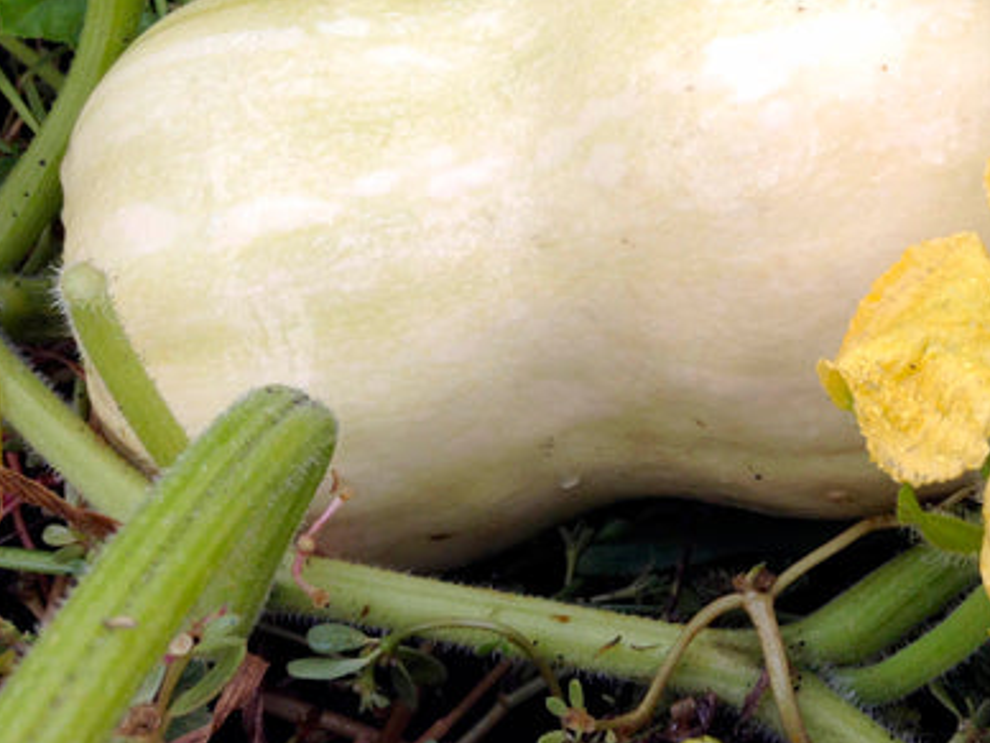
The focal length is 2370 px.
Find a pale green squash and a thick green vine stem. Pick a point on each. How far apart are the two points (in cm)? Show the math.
Pale green squash: pixel (570, 190), depth ~ 53.7 cm
Thick green vine stem: pixel (121, 363), depth ~ 50.6 cm
Gap across the image ~ 10.1 cm
Depth gap = 53.7 - 50.6 = 3.1 cm
Straight-line distance = sqrt(gap across the image**2 + depth gap**2) = sqrt(10.1**2 + 3.1**2) = 10.6 cm
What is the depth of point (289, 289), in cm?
53.9
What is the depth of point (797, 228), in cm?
51.5
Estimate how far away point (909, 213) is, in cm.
51.4
